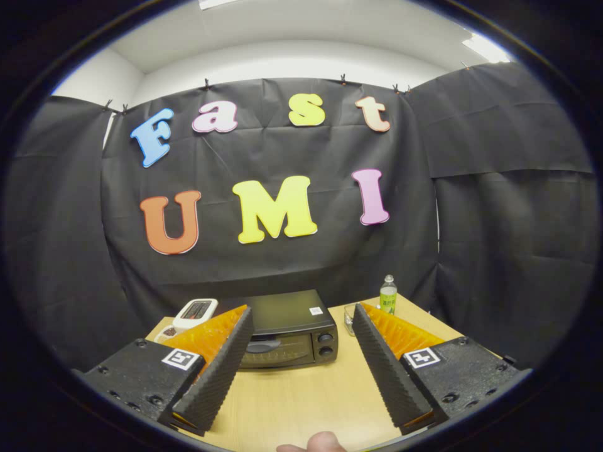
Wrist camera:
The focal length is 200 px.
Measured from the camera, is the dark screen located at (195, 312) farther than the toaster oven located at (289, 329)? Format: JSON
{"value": true}
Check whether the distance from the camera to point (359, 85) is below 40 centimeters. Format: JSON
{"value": false}
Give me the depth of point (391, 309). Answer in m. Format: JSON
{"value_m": 0.609}
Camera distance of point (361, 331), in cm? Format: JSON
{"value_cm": 11.5}
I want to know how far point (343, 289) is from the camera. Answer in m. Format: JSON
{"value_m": 0.921}
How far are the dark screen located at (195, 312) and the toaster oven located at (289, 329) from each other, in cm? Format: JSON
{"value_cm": 35.1}
